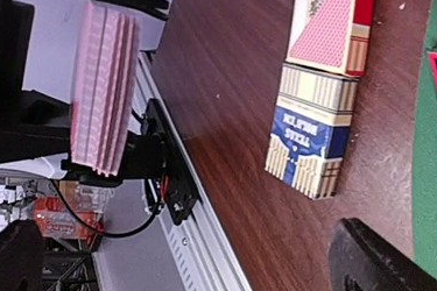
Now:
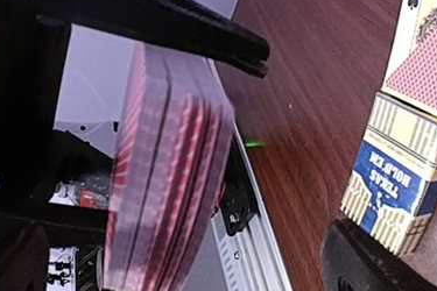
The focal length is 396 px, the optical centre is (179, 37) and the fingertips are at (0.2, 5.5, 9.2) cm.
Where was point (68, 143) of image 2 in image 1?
[34, 97]
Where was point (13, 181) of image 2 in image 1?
out of view
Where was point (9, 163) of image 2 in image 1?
out of view
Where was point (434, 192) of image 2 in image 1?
[340, 137]
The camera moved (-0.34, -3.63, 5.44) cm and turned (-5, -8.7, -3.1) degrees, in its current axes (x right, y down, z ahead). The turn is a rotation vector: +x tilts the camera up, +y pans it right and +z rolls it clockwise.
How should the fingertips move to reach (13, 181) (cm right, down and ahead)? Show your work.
Match in image 1: out of view, so can't triangulate
Estimated depth: about 12.6 cm
Right of the camera: about -5.9 cm
Down from the camera: about 5.1 cm
Offset = (right, down, depth) - fingertips = (-5.9, 5.1, 12.6) - (0.2, 5.5, 9.2) = (-6.1, -0.4, 3.4) cm
Between the fingers? no
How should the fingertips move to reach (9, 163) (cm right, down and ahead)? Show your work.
Match in image 1: out of view, so can't triangulate
Estimated depth: about 13.5 cm
Right of the camera: about -6.4 cm
Down from the camera: about 4.8 cm
Offset = (right, down, depth) - fingertips = (-6.4, 4.8, 13.5) - (0.2, 5.5, 9.2) = (-6.6, -0.7, 4.3) cm
Between the fingers? no
